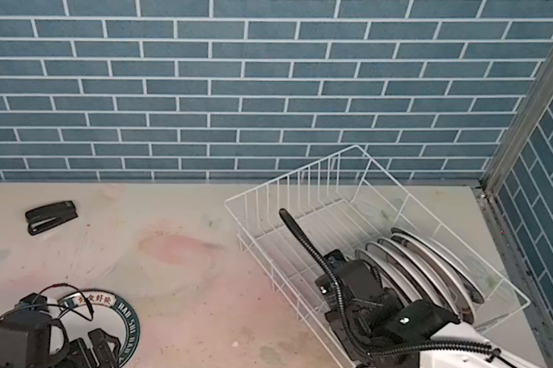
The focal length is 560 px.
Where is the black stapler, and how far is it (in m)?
(42, 219), 1.130 m
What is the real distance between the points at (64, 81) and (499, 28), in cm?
79.9
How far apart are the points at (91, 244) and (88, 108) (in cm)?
27.4
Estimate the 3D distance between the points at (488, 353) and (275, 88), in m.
0.681
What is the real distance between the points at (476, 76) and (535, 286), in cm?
43.9
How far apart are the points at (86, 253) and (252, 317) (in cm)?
35.5
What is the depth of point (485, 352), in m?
0.548
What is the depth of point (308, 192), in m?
1.146
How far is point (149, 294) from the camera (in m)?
1.052
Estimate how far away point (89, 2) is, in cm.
94.7
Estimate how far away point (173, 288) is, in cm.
106.2
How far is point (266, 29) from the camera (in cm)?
98.8
